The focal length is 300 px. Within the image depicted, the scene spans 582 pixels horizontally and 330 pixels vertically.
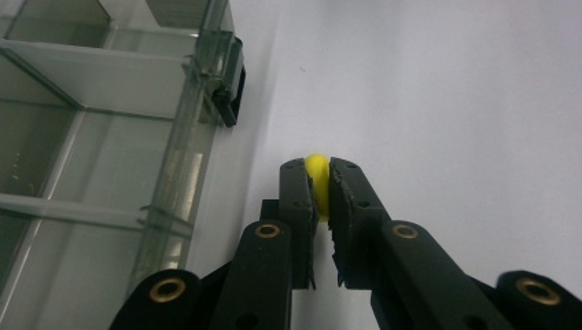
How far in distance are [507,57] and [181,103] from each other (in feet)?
0.517

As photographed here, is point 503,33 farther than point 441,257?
Yes

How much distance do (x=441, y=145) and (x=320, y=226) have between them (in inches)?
2.78

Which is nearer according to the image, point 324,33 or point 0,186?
point 0,186

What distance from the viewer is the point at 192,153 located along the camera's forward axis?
0.103m

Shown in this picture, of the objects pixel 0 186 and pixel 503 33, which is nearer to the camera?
pixel 0 186

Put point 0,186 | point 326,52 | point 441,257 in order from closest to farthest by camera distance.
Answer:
point 441,257, point 0,186, point 326,52

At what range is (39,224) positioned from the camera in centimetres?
11.7

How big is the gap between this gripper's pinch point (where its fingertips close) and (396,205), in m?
0.037

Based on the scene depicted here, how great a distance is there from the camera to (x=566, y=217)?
12.4 centimetres

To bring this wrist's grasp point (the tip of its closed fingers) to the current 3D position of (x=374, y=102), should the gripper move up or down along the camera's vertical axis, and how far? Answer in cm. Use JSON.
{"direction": "up", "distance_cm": 3.7}

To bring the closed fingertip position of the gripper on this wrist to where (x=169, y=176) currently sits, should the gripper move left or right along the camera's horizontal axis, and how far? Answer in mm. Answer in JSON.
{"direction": "left", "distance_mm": 45}

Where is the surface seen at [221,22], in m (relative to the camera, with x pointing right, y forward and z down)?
(-0.026, 0.110, -0.053)

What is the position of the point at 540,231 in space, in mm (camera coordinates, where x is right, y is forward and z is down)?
(103, 122, 27)

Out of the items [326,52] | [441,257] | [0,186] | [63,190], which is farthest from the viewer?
[326,52]

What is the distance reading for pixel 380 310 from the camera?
0.067 meters

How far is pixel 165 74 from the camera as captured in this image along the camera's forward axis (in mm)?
101

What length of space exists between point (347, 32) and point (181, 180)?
0.112 m

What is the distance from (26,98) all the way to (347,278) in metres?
0.127

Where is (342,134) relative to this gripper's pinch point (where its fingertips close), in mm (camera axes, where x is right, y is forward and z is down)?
(13, 20, -21)

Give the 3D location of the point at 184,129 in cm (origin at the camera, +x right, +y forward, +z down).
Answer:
(-3.3, 9.3, -1.1)

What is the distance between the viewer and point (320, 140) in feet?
0.435

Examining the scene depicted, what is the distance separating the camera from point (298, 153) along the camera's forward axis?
5.14 inches

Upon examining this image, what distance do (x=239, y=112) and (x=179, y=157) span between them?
2.01 inches

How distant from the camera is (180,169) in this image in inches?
3.64

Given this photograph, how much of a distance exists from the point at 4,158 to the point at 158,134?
0.167 ft

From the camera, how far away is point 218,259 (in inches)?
4.57
